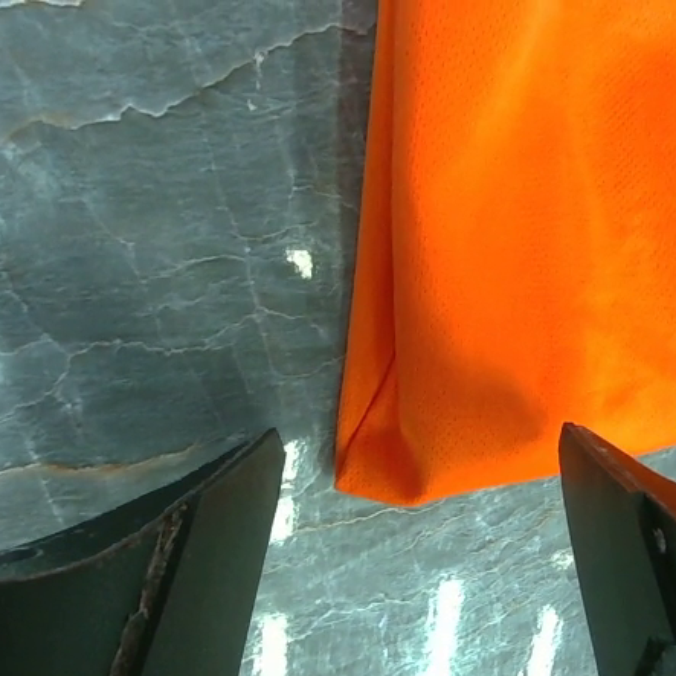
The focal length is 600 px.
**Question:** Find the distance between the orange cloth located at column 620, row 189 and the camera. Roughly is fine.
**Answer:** About 16 cm.

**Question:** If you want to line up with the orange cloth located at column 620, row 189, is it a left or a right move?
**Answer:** Right.

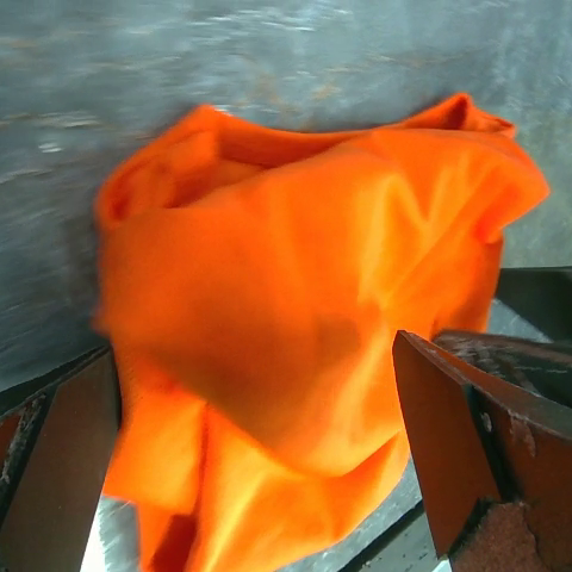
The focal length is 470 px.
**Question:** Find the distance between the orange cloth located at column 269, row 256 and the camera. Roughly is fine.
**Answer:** About 13 cm.

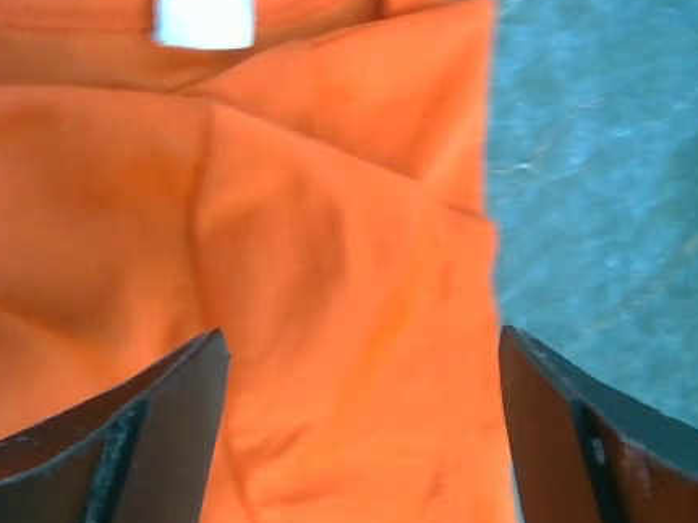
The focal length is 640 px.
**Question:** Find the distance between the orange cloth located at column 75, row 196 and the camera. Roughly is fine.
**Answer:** About 16 cm.

